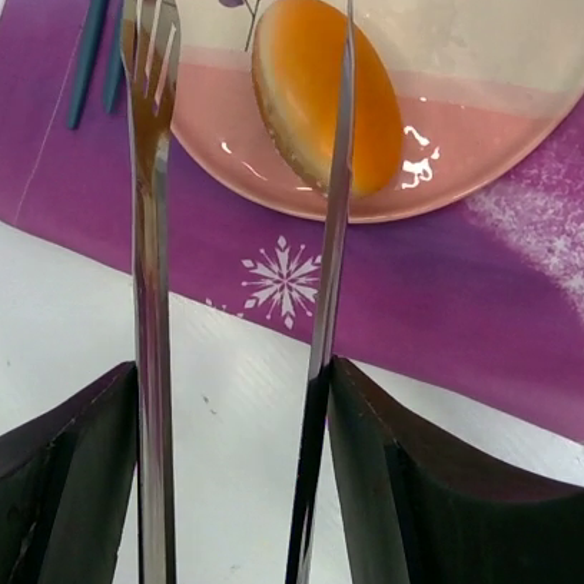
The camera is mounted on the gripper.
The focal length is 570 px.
### In the left-right direction, how far is the plate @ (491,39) from the fingers? Use centimetres.
right: 10.3 centimeters

### From the camera, how far is the plate? Use centimetres.
23.1 centimeters

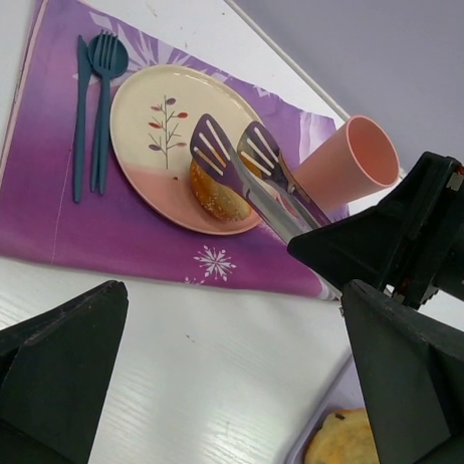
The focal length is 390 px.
### In the left-right direction, how far is the plate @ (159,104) from the fingers? Use centimetres.
left: 9.1 centimeters

### From the camera, how far is the bread @ (217,198)? Use centimetres.
39.7 centimeters

